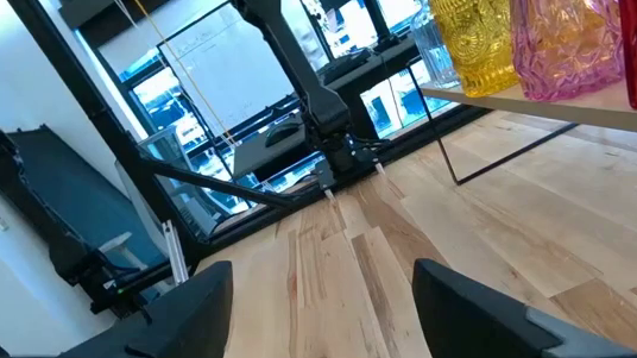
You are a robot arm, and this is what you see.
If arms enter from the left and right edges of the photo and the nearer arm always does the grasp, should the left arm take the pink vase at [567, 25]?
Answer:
no
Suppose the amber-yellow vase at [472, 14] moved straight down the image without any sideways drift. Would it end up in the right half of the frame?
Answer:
yes
